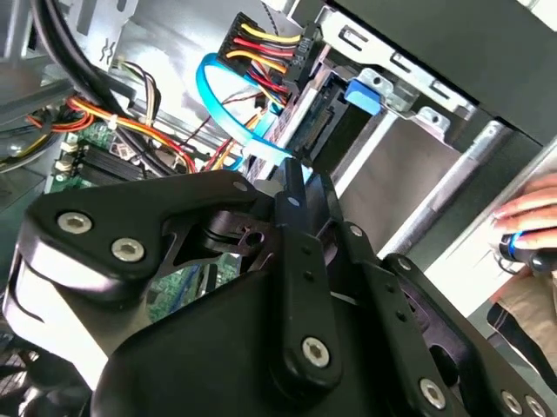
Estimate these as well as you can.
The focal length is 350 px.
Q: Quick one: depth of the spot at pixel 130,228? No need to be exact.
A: Maybe 8 cm.
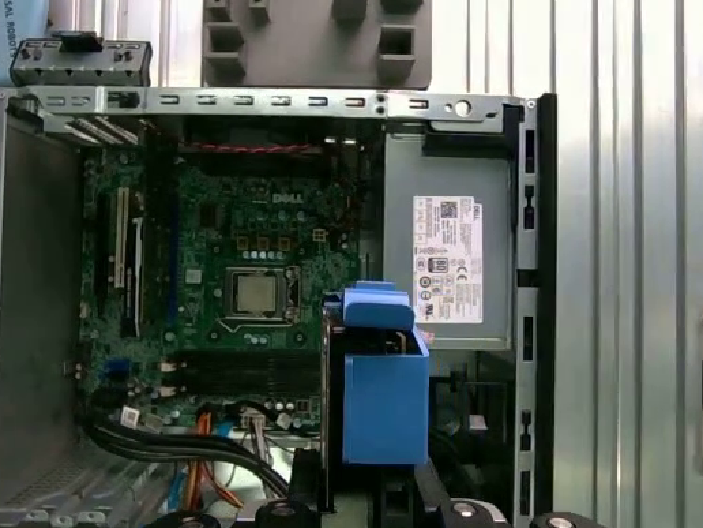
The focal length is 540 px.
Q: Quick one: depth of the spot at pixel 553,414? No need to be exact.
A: Maybe 32 cm.
